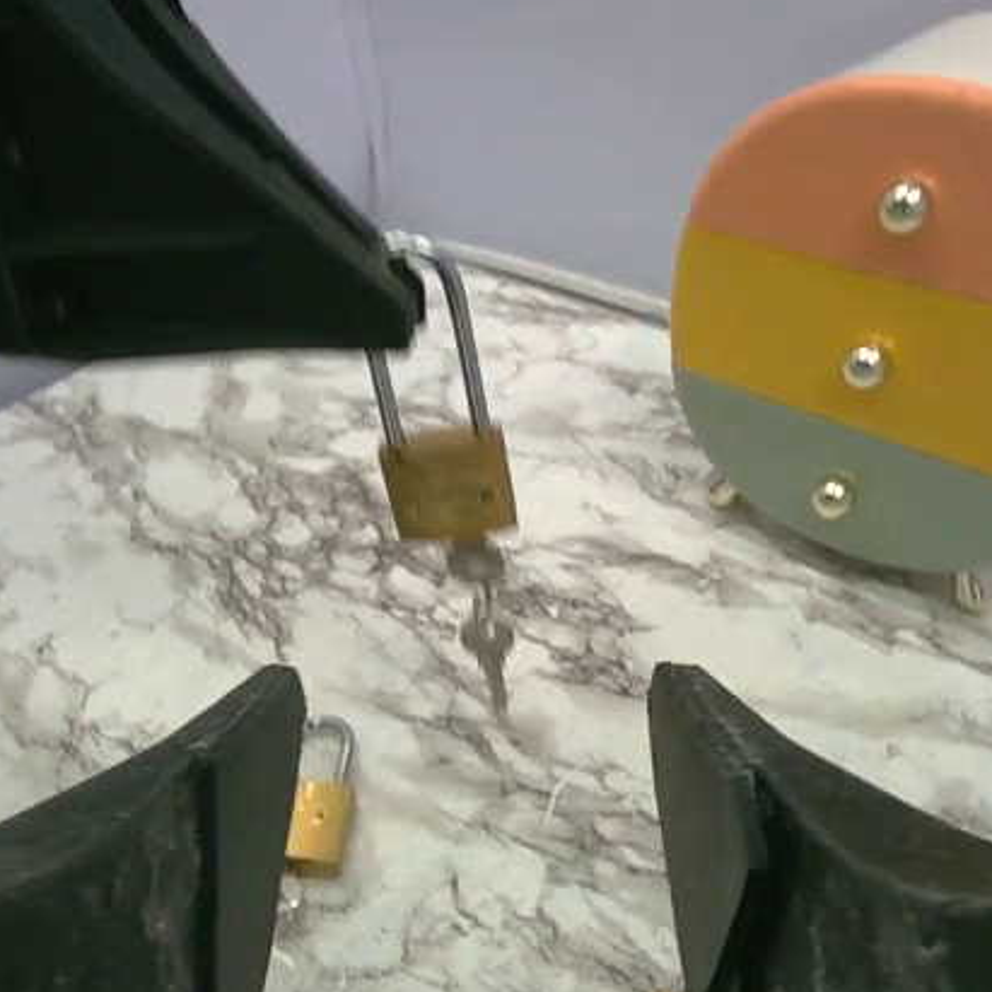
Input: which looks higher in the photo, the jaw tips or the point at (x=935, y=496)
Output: the point at (x=935, y=496)
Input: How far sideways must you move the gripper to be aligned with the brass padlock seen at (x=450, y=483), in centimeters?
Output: 0.9 centimetres left
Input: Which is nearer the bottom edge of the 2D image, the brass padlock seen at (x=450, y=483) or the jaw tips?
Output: the jaw tips
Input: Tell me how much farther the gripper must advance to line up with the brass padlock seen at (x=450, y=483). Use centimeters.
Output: 7.7 centimetres
